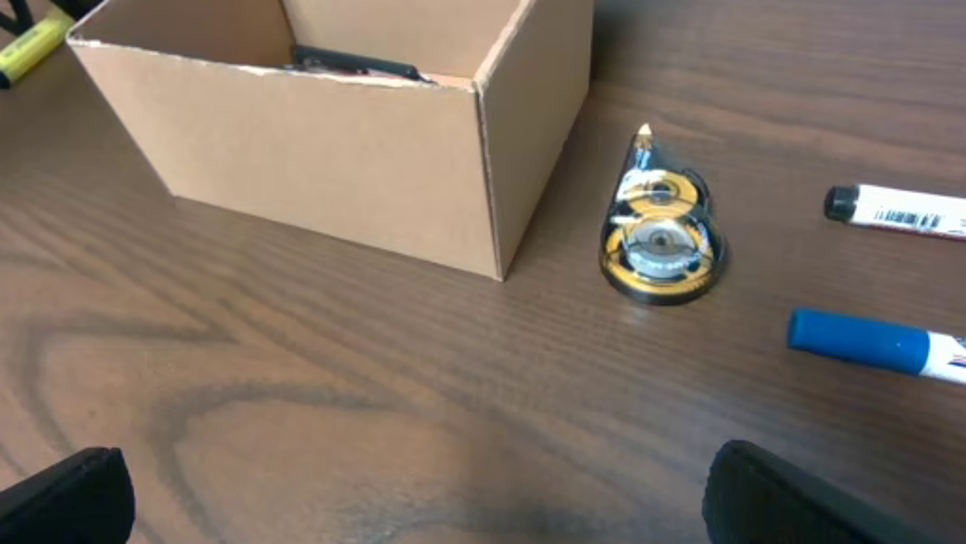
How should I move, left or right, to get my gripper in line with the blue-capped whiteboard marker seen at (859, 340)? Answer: right
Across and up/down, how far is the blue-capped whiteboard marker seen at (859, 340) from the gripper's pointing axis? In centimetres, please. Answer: 15.1 centimetres to the right, then 3.7 centimetres down
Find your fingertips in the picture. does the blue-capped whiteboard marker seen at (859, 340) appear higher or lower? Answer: higher
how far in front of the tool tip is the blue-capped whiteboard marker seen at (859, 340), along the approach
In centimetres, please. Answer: ~10.5 centimetres
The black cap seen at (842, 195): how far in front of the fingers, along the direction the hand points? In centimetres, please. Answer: ~16.1 centimetres
